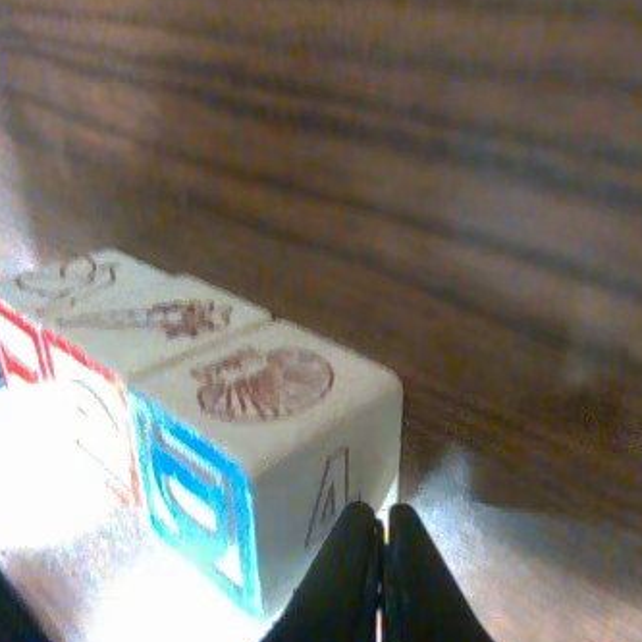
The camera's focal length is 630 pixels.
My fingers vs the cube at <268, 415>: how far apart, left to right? left 1.5 cm
